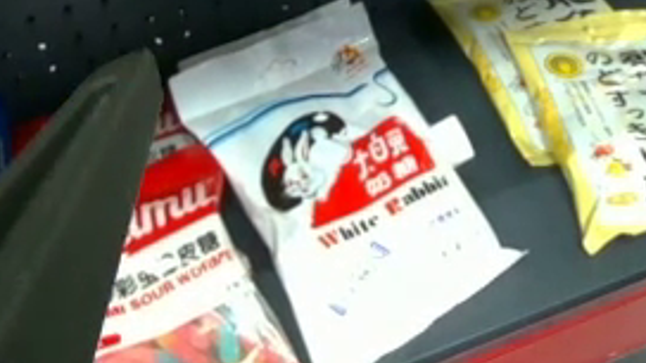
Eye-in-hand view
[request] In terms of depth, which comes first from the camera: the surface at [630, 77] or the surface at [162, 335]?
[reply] surface at [162, 335]
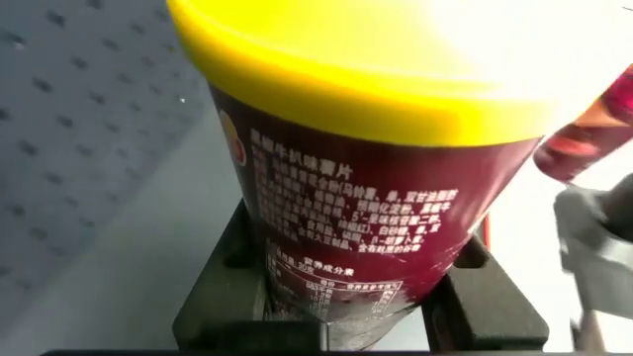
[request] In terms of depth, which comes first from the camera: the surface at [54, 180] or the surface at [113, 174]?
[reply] surface at [54, 180]
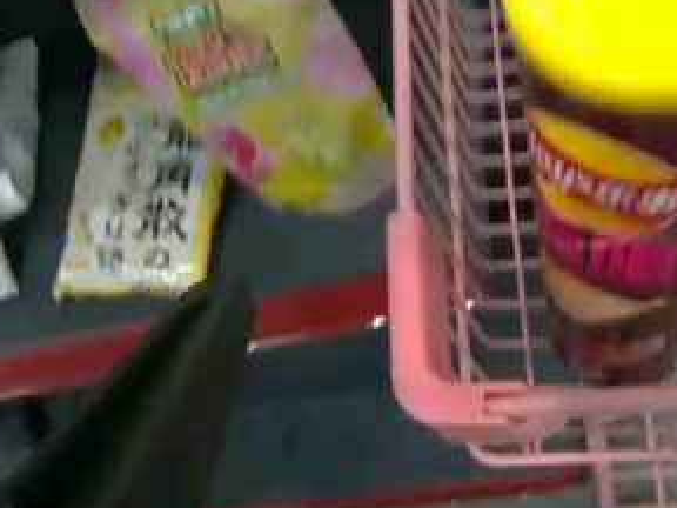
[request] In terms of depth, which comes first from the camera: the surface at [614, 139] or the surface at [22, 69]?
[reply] surface at [614, 139]
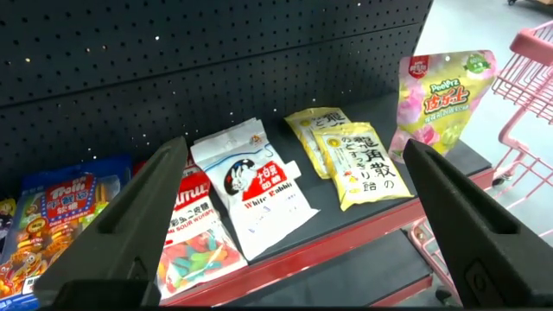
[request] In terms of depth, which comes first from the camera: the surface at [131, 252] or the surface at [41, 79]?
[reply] surface at [131, 252]
